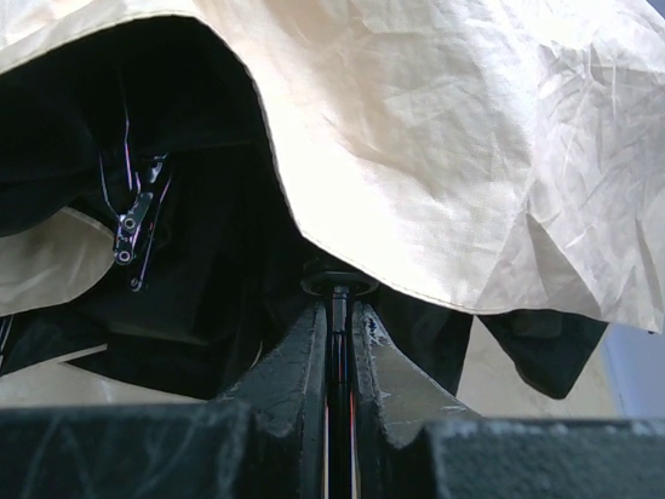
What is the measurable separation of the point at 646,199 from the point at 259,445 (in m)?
0.194

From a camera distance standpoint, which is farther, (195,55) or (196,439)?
(195,55)

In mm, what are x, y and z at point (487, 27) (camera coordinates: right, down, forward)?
(39, -56, 130)

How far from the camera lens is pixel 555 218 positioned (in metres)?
0.150

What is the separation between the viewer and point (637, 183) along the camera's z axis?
0.180m

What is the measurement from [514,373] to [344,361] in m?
0.582

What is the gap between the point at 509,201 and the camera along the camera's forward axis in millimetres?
136

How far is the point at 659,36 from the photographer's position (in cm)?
17.2

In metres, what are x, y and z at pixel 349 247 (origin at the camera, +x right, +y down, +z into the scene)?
(0.004, 0.000, 0.125)

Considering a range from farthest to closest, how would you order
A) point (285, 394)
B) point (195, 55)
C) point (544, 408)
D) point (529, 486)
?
point (544, 408) > point (195, 55) > point (285, 394) > point (529, 486)

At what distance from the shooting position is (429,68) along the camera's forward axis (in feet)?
0.429

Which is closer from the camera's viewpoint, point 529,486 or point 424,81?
point 529,486

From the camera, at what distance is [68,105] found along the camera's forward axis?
0.400 feet

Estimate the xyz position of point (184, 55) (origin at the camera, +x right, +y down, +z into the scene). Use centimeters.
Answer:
(-3.5, -4.6, 12.5)

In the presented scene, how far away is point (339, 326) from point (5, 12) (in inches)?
3.97

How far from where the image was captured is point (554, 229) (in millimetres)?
150

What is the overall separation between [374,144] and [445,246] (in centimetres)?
3.2

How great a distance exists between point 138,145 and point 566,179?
0.387ft

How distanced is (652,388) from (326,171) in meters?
0.662

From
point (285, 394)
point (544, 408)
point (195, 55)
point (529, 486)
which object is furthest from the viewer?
point (544, 408)

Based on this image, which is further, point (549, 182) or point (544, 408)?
point (544, 408)

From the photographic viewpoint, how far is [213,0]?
12.3 centimetres

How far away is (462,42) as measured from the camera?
0.129 meters
